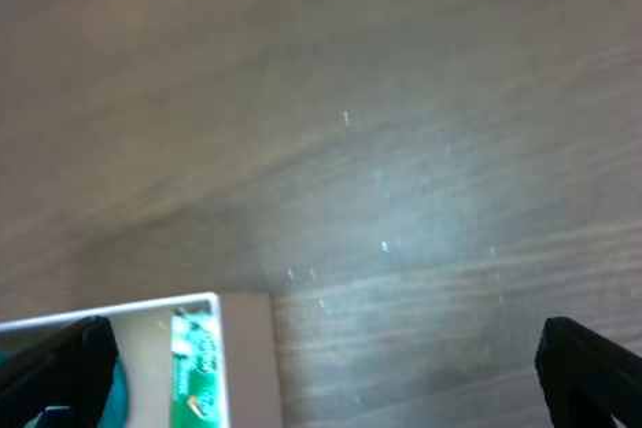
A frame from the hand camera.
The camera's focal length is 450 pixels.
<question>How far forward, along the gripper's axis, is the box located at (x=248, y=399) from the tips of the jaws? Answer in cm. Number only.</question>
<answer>11</answer>
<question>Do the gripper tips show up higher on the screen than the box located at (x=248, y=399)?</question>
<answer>yes</answer>
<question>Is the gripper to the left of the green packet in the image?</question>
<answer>no</answer>
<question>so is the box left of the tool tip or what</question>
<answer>yes</answer>
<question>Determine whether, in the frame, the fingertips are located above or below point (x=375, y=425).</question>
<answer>above</answer>
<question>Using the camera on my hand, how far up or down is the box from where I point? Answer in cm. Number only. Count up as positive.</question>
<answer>-16</answer>
